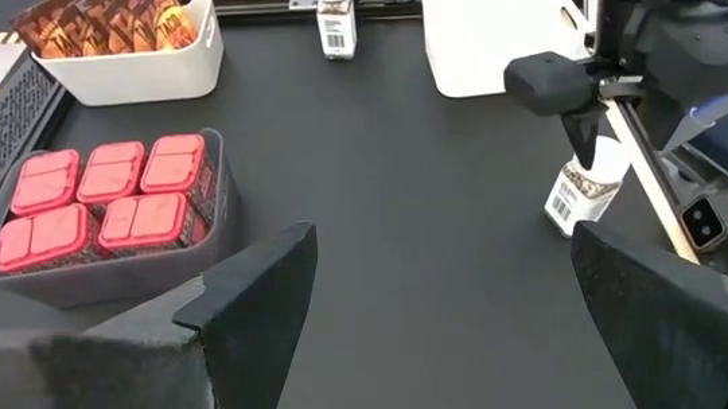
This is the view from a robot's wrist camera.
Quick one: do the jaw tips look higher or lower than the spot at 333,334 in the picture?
higher
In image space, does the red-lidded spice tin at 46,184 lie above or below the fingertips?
above
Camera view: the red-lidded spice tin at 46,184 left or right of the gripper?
left
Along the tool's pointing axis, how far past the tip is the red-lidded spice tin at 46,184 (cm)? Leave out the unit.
26.2
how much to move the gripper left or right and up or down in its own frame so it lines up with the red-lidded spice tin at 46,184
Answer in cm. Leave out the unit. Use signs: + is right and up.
[-33.0, -8.8]
